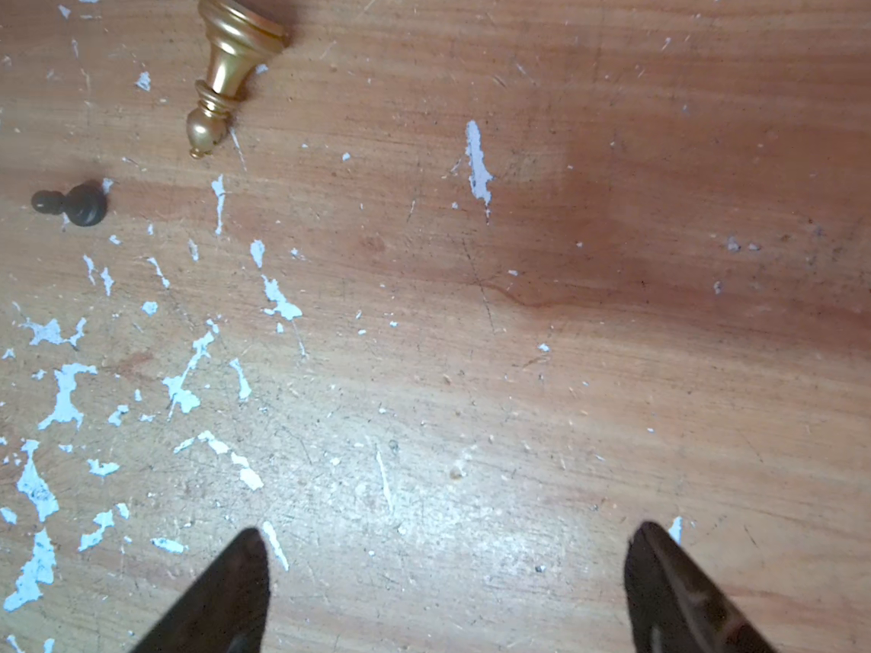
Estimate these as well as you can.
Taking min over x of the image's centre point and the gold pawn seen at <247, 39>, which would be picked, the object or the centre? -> the object
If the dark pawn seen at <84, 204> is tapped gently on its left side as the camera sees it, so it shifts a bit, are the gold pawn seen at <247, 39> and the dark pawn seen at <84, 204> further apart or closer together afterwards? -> closer together
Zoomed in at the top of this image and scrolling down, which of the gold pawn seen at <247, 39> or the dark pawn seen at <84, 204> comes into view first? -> the gold pawn
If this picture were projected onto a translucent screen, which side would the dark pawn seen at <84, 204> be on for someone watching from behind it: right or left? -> right
